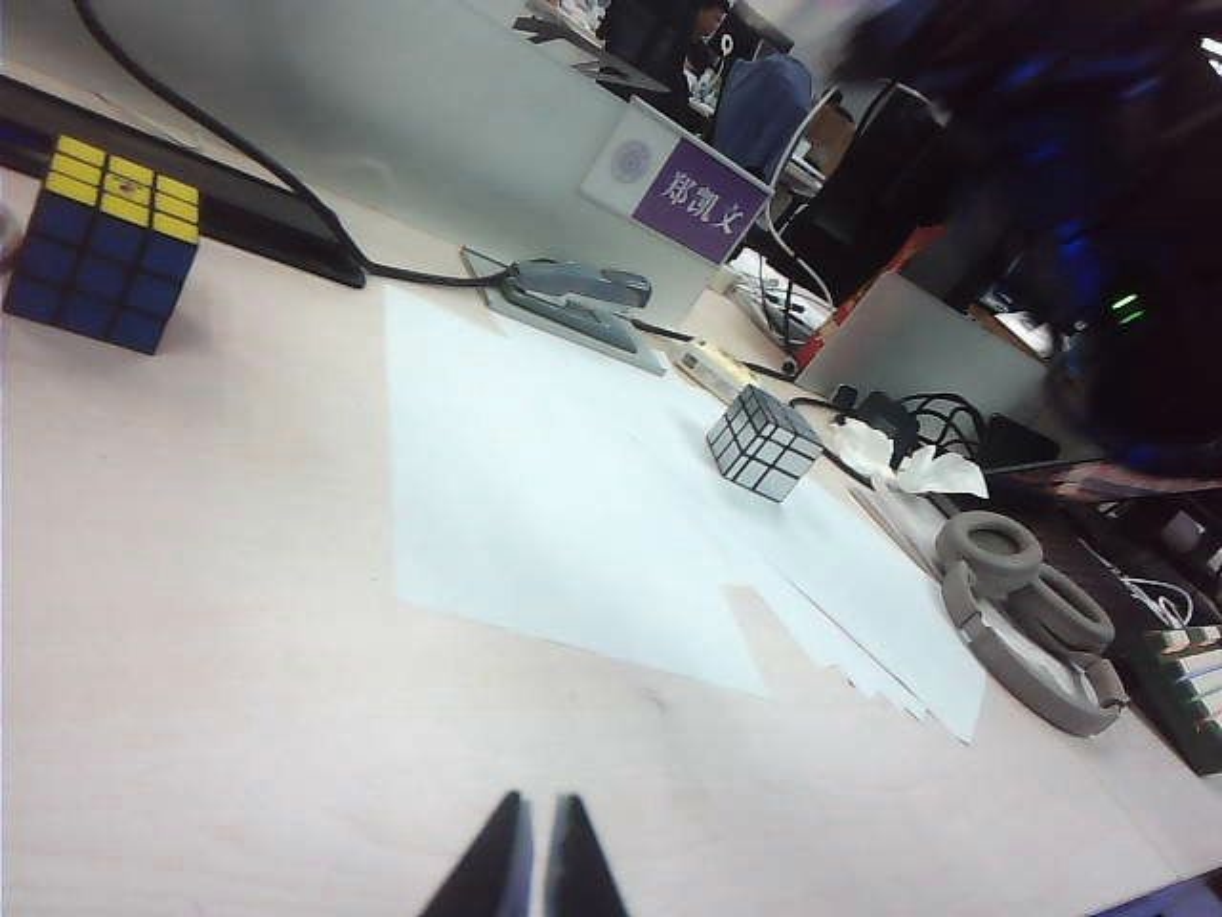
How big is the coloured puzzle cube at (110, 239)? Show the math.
Physical span: about 8.0 cm
Opposite edges: (80, 332), (137, 162)
Apparent span = sqrt((137 - 80)^2 + (332 - 162)^2) = 179 px
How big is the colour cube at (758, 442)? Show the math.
Physical span: about 7.6 cm
Opposite edges: (724, 416), (801, 476)
Apparent span = sqrt((801 - 724)^2 + (476 - 416)^2) = 98 px
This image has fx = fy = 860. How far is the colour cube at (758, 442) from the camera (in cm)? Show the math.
Distance = focal length * physical span / apparent span = 860 * 7.6 / 98 = 66.7 cm
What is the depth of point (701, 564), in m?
0.530
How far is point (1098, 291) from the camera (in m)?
0.325
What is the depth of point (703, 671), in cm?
44.1
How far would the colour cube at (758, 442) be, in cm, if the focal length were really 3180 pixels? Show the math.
Distance = focal length * physical span / apparent span = 3180 * 7.6 / 98 = 246.6 cm
